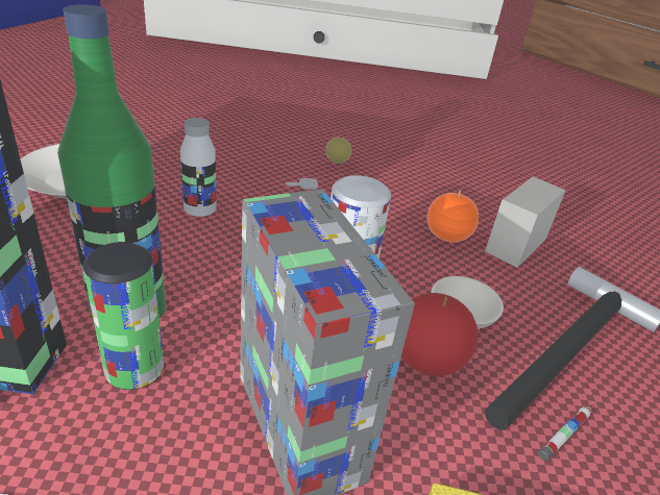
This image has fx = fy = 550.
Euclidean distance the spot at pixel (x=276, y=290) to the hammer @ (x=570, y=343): 0.366 meters
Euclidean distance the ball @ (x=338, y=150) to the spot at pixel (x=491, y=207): 0.259 meters
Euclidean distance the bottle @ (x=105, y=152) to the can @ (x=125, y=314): 0.133 meters
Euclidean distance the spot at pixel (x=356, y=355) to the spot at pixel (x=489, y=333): 0.319 meters
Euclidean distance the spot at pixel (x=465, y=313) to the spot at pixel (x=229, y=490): 0.264 meters
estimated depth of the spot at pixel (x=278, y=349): 0.388 meters
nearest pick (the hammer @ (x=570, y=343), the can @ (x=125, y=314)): The can
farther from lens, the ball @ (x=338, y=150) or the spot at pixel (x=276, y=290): The ball @ (x=338, y=150)
